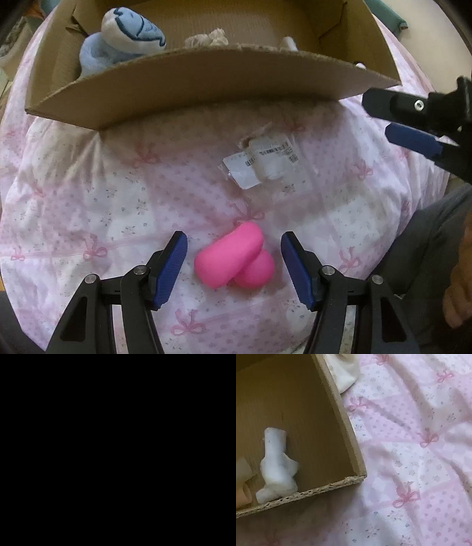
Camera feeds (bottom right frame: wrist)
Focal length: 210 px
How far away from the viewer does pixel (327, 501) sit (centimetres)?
18.1 cm
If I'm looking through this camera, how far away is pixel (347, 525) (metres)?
0.165 m
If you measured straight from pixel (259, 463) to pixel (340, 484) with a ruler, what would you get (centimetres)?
13.4 cm
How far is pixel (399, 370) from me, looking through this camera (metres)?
0.262 m
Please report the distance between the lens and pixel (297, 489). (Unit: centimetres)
19.1 cm
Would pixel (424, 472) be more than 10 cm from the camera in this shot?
yes
